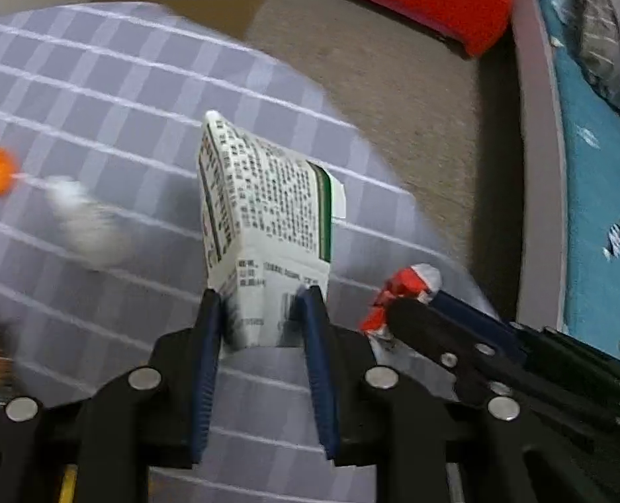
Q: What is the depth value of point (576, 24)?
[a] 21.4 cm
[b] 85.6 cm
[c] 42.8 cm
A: [b]
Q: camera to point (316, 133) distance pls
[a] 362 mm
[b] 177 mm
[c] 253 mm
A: [c]
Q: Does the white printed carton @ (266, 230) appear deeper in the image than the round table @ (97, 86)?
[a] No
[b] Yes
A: [a]
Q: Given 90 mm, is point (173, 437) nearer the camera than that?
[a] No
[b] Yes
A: [b]
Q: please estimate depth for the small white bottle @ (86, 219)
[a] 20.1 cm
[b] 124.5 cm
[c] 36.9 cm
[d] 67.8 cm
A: [a]
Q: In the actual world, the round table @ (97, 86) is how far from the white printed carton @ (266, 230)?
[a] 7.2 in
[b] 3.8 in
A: [a]
